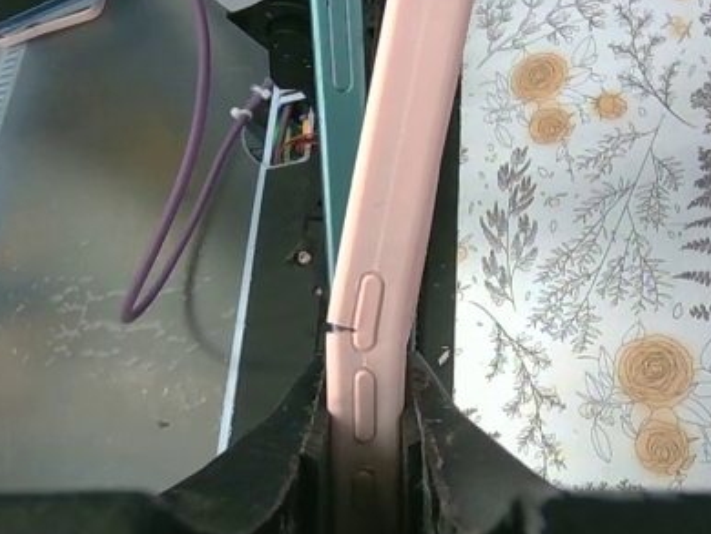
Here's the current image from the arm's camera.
> please estimate depth for point x=73, y=75
Use a full sentence.
The picture puts point x=73, y=75 at a depth of 28.5 in.
> which of point x=358, y=441 and point x=86, y=354 does the camera see from farther away
Use a full sentence.
When point x=358, y=441 and point x=86, y=354 are compared by camera distance, the farther is point x=86, y=354.
> I need to know which is nearer the camera, point x=500, y=361 or point x=354, y=432. Use a full sentence.
Of point x=354, y=432 and point x=500, y=361, the one nearer the lens is point x=354, y=432.
> Could you estimate how far point x=617, y=62 is from the camera? Use a full sentence.
The distance from the camera to point x=617, y=62 is 18.2 in.
> distance camera point x=414, y=183
Use a full sentence.
The picture puts point x=414, y=183 at a depth of 4.0 in.
> Now find how far point x=73, y=75 is from point x=414, y=183. Use a full sentence.
distance from point x=414, y=183 to point x=73, y=75 is roughly 28.0 in
> Say how far point x=358, y=441 is from point x=617, y=62. Use a full sentence.
distance from point x=358, y=441 to point x=617, y=62 is roughly 16.7 in
